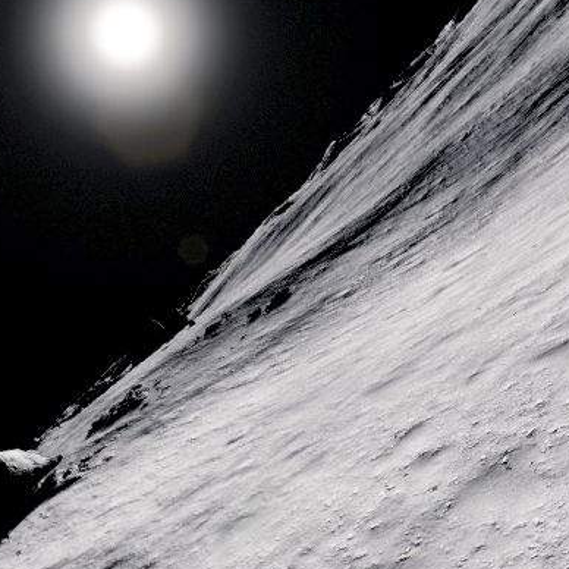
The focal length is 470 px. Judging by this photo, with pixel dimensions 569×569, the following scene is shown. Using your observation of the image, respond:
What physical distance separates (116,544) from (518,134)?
112 ft

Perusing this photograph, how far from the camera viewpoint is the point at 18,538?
1876 centimetres

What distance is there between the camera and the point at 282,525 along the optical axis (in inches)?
271

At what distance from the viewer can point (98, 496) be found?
18206mm

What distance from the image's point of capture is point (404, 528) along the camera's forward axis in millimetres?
5081

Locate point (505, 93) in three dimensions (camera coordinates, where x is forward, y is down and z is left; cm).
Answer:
(4613, -1671, -1892)

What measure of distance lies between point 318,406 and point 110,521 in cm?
791

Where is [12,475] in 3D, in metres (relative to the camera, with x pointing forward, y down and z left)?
(23.32, 10.59, 15.00)

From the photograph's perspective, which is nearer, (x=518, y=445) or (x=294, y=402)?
(x=518, y=445)

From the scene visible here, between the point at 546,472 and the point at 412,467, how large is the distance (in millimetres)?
1827

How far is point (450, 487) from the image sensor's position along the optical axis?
5.28 m

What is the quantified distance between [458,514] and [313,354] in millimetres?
16165

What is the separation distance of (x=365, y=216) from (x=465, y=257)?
29092 millimetres

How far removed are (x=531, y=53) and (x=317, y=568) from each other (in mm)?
58113

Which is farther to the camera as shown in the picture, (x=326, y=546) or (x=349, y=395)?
(x=349, y=395)

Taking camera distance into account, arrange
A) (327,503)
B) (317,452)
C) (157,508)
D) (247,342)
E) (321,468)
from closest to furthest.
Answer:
(327,503) → (321,468) → (317,452) → (157,508) → (247,342)

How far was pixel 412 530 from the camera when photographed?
4.97 meters

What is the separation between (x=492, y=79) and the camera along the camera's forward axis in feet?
191

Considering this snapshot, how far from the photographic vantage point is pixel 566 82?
3469cm

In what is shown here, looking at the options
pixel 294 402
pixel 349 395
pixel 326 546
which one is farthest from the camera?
pixel 294 402

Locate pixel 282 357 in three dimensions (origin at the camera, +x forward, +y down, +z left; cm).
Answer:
(2480, 390, 29)

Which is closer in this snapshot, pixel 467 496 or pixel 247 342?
pixel 467 496

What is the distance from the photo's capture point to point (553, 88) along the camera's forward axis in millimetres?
35854
